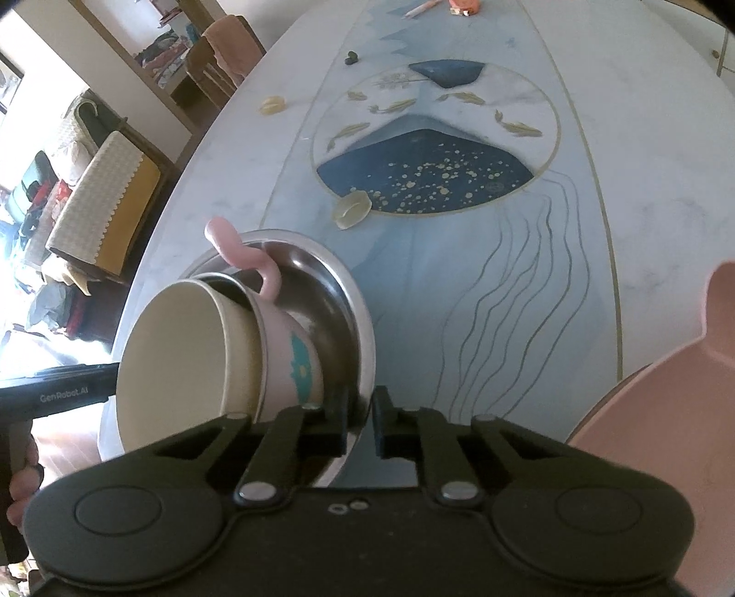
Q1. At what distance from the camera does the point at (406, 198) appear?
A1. 26.3 cm

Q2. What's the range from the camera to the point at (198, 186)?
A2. 38.1 cm

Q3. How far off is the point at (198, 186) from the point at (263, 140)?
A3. 10.2 cm

